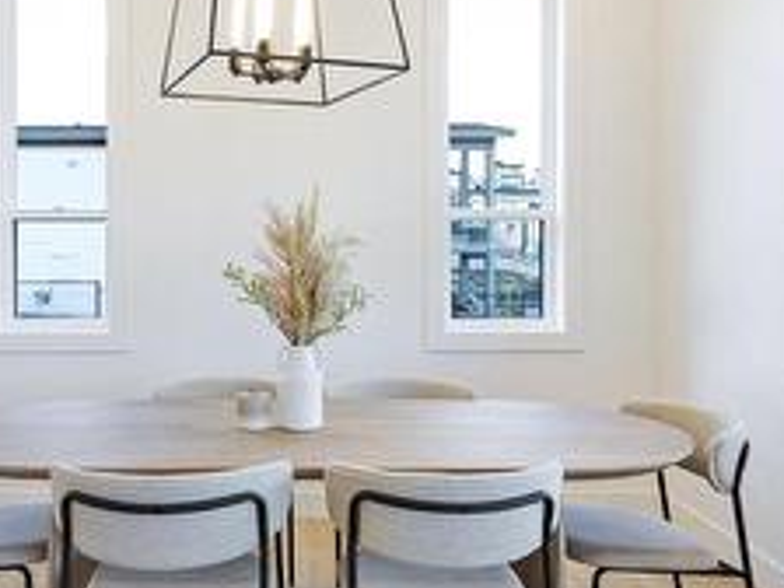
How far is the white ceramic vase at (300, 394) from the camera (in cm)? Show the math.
Edge pixels: (300, 345), (300, 432)
Real size: about 24.4 cm
Size in pixels = 432 - 345 = 87 px
Focal length: about 830 px
Depth = focal length * real size / size in pixels = 830 * 24.4 / 87 = 232.8 cm
